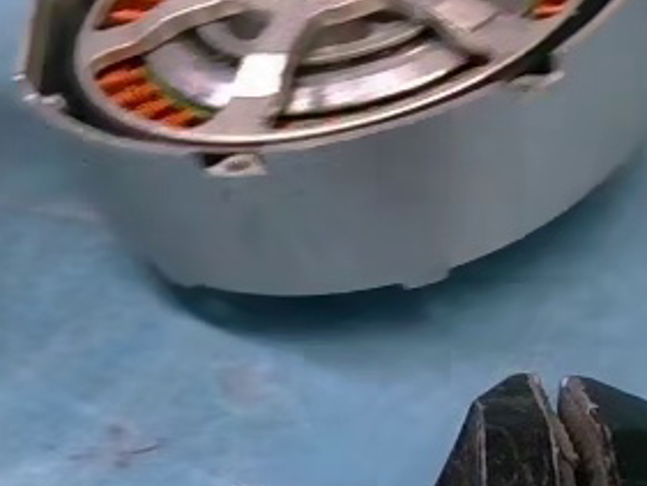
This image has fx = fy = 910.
Determine whether the spot at <475, 24> is located at a distance greater than 8.2 centimetres from the camera.
yes

Determine whether the spot at <569, 337> is located at a distance greater than 7 centimetres from the camera.
yes

Determine whether the spot at <256, 434> is located at a distance greater than 5.8 centimetres from the camera.
yes

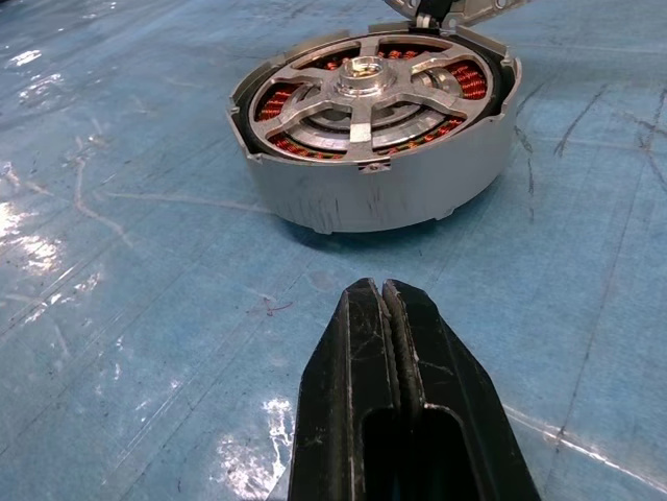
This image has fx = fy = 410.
Determine whether the spot at <128, 37> is located at a distance greater than 80 centimetres from the camera.
no

Determine whether the spot at <164, 95> is located at a distance greater than 20 centimetres from the camera.
yes

Determine whether the spot at <341, 228> is located at a distance greater than 21 centimetres from the camera.
no

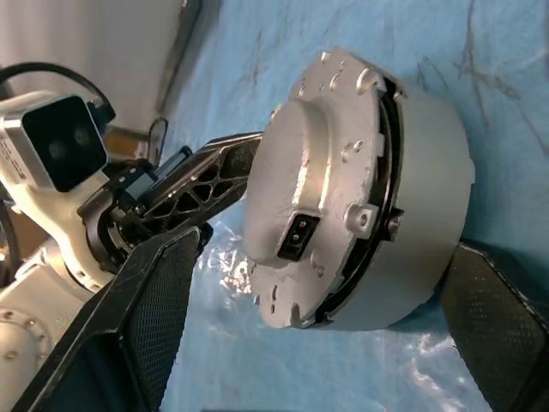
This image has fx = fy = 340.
Determine whether the spot at <527, 163> is located at a distance greater than 20 centimetres from the camera.
no

Determine whether the spot at <59, 107> is located at a distance greater than 8 centimetres from the camera.
yes

Determine whether the spot at <413, 227> is located at a distance greater than 3 centimetres from the camera.
yes

